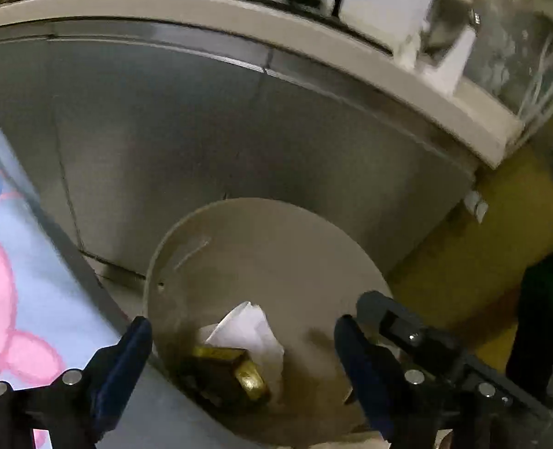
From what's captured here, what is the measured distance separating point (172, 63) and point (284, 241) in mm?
286

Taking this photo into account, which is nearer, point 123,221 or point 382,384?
point 382,384

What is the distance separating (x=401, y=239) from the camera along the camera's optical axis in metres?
0.501

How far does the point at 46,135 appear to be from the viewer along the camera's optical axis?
1.349 ft

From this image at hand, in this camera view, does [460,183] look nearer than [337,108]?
No

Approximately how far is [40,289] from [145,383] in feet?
0.263

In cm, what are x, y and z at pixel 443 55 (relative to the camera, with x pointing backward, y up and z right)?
(-37.5, 30.5, 31.0)

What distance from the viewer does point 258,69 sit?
1.085ft

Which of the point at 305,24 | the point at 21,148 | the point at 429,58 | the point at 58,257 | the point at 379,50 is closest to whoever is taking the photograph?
the point at 58,257

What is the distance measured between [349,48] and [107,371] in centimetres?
36.8

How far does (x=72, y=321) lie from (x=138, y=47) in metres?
0.373

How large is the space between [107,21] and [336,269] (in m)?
0.459

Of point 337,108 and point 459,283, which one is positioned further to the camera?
point 459,283

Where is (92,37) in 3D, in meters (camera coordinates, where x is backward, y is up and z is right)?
(-0.289, 0.294, -0.263)

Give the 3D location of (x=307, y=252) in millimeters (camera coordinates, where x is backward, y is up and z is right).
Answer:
(-304, -30, 34)

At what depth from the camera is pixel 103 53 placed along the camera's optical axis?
309 mm

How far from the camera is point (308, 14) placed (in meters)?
0.342

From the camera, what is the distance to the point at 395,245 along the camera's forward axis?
0.515 m

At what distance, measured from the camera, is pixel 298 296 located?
1.039ft

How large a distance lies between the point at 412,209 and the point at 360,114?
19.4cm

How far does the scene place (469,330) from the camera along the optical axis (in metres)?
0.341

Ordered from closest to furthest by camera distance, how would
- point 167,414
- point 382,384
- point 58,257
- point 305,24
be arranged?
point 382,384 < point 167,414 < point 58,257 < point 305,24

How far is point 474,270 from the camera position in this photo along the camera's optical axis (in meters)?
0.368
